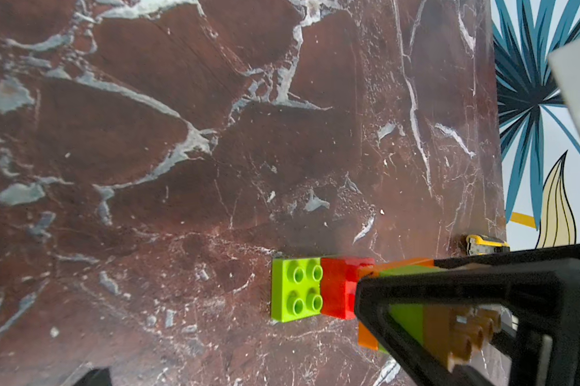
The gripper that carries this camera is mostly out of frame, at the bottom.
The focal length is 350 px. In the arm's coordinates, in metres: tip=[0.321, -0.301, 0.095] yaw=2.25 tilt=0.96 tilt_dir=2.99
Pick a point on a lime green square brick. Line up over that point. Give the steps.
Lime green square brick: at (296, 275)
Spot straight below the gripper: (148, 327)
Offset right in the picture: about 0.082 m
Offset up in the picture: about 0.014 m
Picture right, in the arm's axes = (cos(yaw), sin(yaw)) = (cos(2.25), sin(2.25)) = (-0.628, 0.778)
Picture up, in the arm's axes = (-sin(yaw), cos(yaw)) = (-0.778, -0.628)
Move = offset right * picture right + offset up * picture up = 0.082 * (-0.628, 0.778) + 0.014 * (-0.778, -0.628) = (-0.062, 0.055) m
Target = tip + move = (0.321, -0.301) + (-0.062, 0.055) = (0.259, -0.246) m
Distance to move = sqrt((-0.062)^2 + 0.055^2) = 0.083 m
Lined up before moving (within 0.02 m)? 0.083 >= 0.02, so no
